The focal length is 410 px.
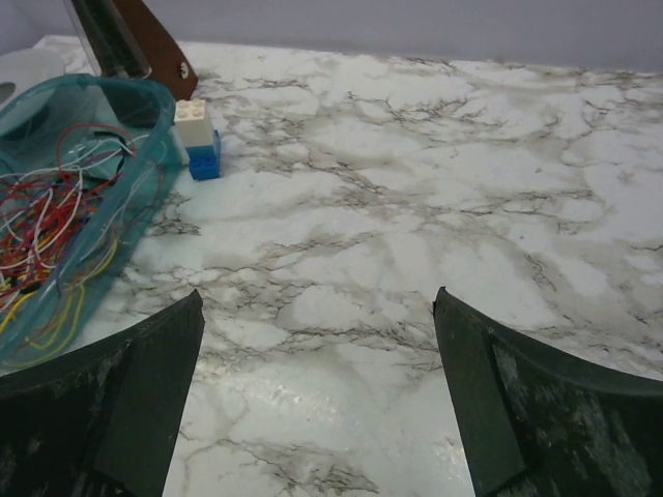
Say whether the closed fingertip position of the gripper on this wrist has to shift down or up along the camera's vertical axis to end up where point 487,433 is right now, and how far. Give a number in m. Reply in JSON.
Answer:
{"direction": "down", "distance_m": 0.026}

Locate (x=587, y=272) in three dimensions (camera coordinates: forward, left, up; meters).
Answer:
(0.355, -0.224, -0.019)

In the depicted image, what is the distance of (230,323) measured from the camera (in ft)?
1.285

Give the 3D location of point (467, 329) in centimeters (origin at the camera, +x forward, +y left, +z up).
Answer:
(11.3, -3.7, -2.2)

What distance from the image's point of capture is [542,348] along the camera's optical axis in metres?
0.092

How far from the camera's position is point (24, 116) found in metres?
0.515

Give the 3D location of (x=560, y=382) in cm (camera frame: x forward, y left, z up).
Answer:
(6.9, -3.9, -2.3)

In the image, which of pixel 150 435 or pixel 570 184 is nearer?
pixel 150 435

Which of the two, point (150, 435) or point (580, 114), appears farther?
point (580, 114)

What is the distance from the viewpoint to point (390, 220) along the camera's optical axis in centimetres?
41.9

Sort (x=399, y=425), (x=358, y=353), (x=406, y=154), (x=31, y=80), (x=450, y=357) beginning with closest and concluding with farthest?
(x=450, y=357)
(x=399, y=425)
(x=358, y=353)
(x=406, y=154)
(x=31, y=80)

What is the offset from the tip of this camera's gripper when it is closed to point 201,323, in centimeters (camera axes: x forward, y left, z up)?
(0.0, 4.3, -0.7)

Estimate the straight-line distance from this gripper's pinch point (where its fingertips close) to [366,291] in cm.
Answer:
23.8

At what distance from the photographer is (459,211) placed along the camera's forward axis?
0.410 m

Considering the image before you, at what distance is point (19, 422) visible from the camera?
6.3cm

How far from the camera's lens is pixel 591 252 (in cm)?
36.4

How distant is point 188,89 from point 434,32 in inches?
13.63

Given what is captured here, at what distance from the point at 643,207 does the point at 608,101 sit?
145 millimetres

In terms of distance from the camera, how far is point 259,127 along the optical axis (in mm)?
525

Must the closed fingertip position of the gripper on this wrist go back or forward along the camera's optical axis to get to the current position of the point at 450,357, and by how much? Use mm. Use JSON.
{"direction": "back", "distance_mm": 19}

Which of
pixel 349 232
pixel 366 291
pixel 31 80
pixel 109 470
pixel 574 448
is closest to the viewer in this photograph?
pixel 574 448

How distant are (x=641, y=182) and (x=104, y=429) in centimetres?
47.5

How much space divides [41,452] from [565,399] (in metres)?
0.087

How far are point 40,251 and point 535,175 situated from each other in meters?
0.534

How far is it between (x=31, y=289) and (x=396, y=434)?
0.403 m

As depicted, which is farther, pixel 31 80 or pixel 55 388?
pixel 31 80

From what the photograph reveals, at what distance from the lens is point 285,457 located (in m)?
0.323
